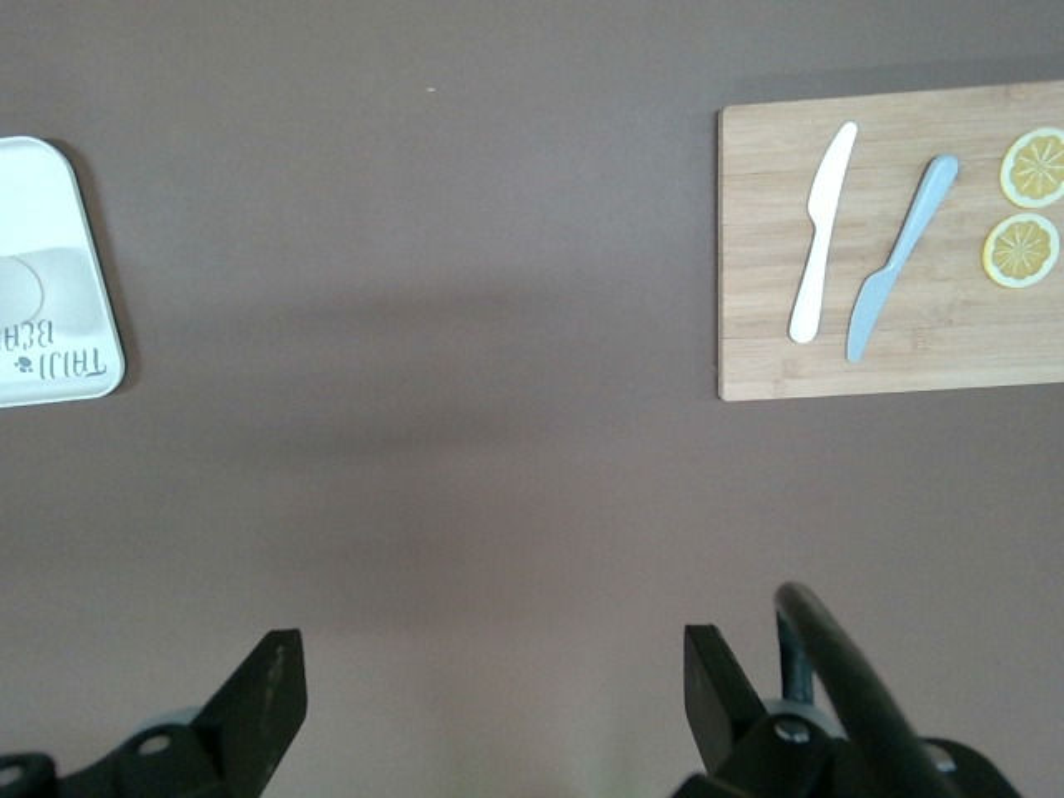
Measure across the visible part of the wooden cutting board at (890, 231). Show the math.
Real size ~ 23.6 cm
Opposite edges: (883, 96), (899, 389)
Apparent size = sqrt((899 - 883)**2 + (389 - 96)**2) = 293 px
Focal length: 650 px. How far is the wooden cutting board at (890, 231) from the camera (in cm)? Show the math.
Distance = focal length * real size / apparent size = 650 * 23.6 / 293 = 52.4 cm
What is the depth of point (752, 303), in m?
0.53
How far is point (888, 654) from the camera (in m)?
0.62
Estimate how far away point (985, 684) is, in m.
0.63
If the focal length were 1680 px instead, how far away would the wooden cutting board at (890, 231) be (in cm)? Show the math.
Distance = focal length * real size / apparent size = 1680 * 23.6 / 293 = 135.3 cm
